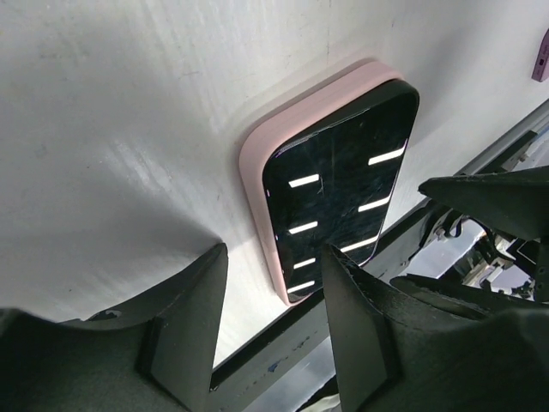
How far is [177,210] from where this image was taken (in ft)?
0.38

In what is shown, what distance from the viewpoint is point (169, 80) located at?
0.274 ft

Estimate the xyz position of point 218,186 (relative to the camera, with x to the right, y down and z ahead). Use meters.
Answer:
(-0.021, -0.009, 0.120)

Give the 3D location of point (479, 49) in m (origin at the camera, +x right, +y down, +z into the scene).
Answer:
(0.112, -0.089, 0.184)

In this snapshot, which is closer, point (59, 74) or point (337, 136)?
point (59, 74)

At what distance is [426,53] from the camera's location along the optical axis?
151mm

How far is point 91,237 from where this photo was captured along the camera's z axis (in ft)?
0.32

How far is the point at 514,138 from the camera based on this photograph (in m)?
0.38

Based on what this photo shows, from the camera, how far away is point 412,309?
77 mm

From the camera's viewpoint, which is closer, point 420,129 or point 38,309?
point 38,309

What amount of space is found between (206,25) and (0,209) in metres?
0.07

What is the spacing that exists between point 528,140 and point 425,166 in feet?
0.81

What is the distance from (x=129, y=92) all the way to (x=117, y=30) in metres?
0.01

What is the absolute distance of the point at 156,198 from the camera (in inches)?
4.14

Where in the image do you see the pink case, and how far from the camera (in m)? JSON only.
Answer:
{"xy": [258, 164], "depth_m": 0.110}

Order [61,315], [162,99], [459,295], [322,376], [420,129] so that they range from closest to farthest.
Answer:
[162,99] → [61,315] → [459,295] → [420,129] → [322,376]

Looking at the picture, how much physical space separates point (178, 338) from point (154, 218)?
45mm

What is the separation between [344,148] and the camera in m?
0.12
